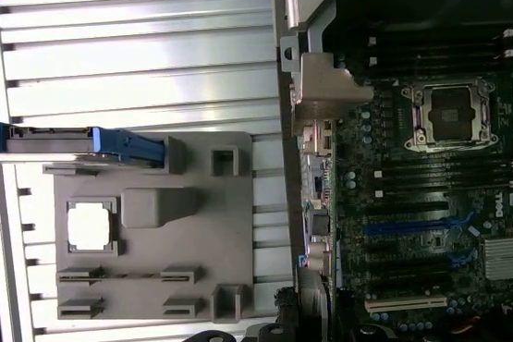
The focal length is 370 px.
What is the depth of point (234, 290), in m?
0.395
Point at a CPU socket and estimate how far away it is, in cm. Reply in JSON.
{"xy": [450, 108], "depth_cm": 38.5}
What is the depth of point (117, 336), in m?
0.413
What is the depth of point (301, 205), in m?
0.386
